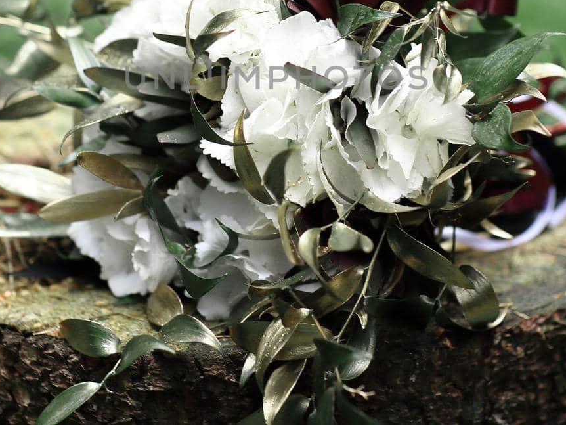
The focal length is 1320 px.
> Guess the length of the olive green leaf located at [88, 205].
Approximately 0.046 metres.
